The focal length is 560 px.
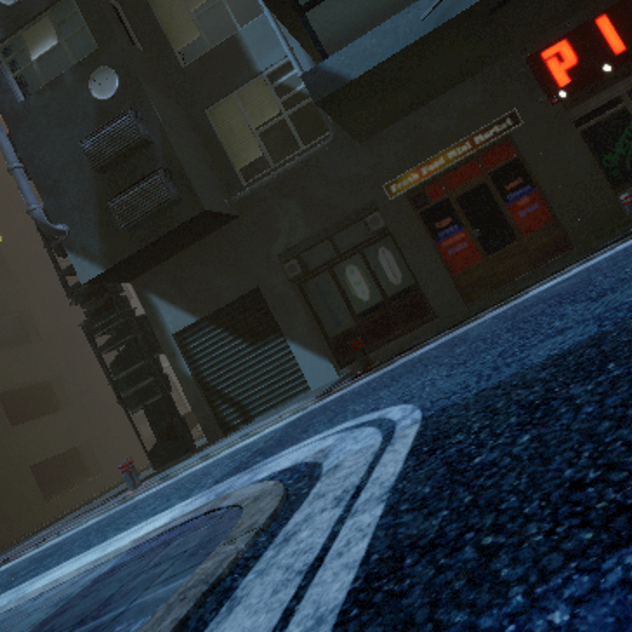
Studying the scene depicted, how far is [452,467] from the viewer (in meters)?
2.27

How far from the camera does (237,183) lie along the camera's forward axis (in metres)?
12.0

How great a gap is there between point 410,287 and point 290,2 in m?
5.80

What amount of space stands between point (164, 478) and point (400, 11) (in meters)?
8.84

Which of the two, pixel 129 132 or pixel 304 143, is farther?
pixel 304 143

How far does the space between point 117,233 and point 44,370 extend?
15.3m

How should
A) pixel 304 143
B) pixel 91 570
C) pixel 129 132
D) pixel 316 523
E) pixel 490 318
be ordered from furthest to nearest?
pixel 304 143 > pixel 129 132 > pixel 490 318 > pixel 91 570 > pixel 316 523

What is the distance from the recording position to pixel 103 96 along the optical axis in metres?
11.0

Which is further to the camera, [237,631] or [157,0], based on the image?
[157,0]

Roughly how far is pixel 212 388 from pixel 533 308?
8.46 meters

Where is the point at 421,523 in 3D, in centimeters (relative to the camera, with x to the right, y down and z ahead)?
(36, 68, 191)

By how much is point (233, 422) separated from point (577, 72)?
999 centimetres

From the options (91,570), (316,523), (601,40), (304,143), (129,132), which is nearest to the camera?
(316,523)

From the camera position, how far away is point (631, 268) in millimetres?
4766

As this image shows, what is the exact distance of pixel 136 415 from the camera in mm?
27873

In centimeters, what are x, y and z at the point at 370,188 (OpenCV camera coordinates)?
(115, -264, 1113)

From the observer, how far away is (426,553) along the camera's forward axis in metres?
1.68

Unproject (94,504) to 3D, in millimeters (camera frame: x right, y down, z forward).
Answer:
(-5019, 4270, 14192)

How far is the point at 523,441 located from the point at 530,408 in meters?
0.39

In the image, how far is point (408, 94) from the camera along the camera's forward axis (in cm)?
967

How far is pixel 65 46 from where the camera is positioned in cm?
1135

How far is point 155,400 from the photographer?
1306 centimetres

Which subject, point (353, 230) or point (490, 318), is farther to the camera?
point (353, 230)
